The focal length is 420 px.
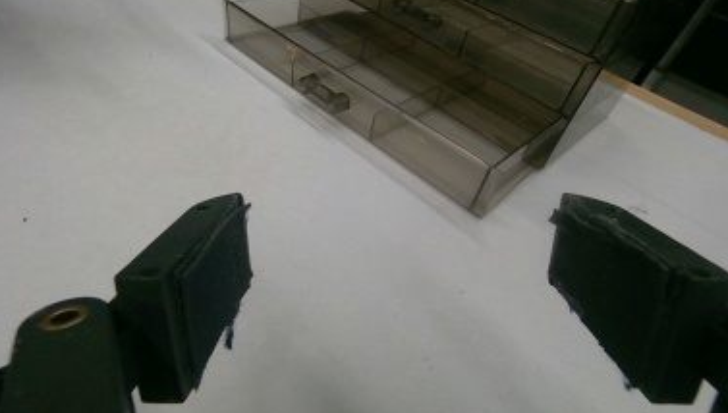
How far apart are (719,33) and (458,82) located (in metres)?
1.481

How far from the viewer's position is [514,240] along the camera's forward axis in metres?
0.207

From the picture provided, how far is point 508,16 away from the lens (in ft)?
0.764

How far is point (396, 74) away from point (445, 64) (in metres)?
0.041

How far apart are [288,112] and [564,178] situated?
172 mm

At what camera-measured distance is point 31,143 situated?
0.194m

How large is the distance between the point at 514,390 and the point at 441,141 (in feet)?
0.379

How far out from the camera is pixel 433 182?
224 mm

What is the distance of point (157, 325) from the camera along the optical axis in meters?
0.064

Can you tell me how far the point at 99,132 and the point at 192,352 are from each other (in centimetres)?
18.3

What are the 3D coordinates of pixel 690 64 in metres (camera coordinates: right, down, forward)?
(1.053, -0.458, 1.336)

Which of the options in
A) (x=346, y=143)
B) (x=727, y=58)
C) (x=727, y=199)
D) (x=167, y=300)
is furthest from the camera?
(x=727, y=58)

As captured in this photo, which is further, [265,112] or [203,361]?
[265,112]

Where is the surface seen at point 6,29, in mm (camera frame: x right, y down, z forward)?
(-222, -110, 261)

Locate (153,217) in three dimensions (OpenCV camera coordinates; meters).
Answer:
(-0.088, 0.004, 0.176)

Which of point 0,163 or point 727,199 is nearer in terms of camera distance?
point 0,163

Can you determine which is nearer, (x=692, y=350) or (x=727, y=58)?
(x=692, y=350)

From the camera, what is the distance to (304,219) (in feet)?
0.630

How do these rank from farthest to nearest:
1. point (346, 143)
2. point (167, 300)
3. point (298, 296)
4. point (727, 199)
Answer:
point (727, 199) > point (346, 143) > point (298, 296) > point (167, 300)

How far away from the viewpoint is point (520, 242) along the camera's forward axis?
0.207 meters

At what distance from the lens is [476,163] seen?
0.200m

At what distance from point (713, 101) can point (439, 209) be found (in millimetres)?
1610

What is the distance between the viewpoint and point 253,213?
189mm
